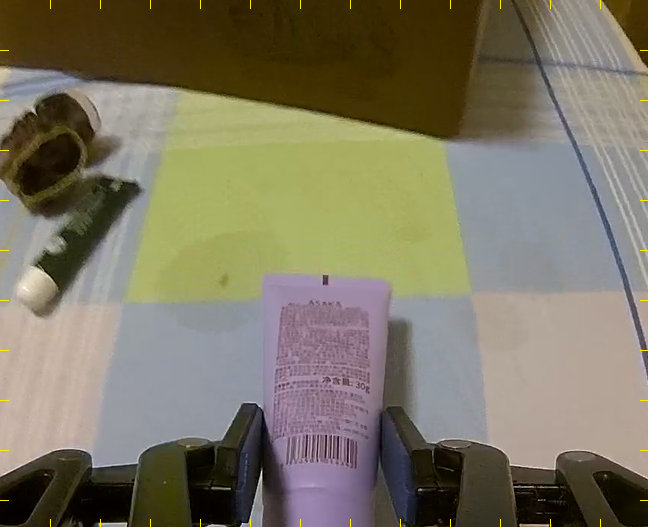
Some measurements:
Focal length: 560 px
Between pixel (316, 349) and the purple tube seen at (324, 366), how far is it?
Approx. 0.2 in.
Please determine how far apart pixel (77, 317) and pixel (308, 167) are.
Approx. 5.2 in.
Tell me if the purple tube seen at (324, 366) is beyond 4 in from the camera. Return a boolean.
True
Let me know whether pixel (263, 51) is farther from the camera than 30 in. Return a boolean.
False
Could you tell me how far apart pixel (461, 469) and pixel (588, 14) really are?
Approx. 15.6 in.
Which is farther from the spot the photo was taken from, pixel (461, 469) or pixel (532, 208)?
Pixel (532, 208).
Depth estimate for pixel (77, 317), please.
Approx. 9.1 in.
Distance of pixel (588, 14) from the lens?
Approx. 14.5 in.
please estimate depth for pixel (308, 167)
Approx. 11.0 in.
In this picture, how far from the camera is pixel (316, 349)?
Approx. 6.0 in.
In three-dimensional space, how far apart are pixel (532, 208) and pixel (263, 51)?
Approx. 6.1 in.
